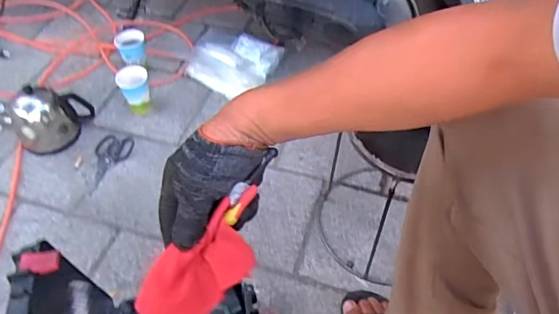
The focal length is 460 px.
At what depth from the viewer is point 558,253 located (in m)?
0.413

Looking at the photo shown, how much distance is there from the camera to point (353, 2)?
1.010 meters

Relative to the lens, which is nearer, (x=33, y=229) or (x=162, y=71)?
(x=33, y=229)

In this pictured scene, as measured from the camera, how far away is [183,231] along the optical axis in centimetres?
42.5

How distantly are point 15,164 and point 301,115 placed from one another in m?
0.897

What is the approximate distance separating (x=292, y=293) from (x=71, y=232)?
1.554 ft

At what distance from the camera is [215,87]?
121.7 cm

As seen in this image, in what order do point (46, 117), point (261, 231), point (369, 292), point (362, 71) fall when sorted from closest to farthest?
point (362, 71)
point (369, 292)
point (261, 231)
point (46, 117)

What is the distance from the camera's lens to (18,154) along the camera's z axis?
1.074 metres

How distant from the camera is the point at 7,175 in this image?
1041 mm

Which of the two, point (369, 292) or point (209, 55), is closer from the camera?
point (369, 292)

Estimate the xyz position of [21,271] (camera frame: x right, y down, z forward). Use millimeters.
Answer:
(-314, 139, 556)

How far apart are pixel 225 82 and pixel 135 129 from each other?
10.21 inches

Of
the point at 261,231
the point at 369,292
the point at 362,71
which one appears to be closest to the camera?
the point at 362,71

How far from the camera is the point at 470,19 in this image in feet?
1.120

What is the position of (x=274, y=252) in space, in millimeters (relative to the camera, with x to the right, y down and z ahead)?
(-10, 192, 916)

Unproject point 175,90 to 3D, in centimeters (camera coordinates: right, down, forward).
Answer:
(-28.2, -18.0, 123.6)

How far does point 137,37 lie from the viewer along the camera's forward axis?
1.229 meters

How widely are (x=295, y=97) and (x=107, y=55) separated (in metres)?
1.044

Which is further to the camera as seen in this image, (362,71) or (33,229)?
(33,229)

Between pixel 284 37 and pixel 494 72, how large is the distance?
86.4 centimetres

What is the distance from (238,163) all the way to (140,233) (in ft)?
1.976

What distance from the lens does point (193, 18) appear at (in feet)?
4.844
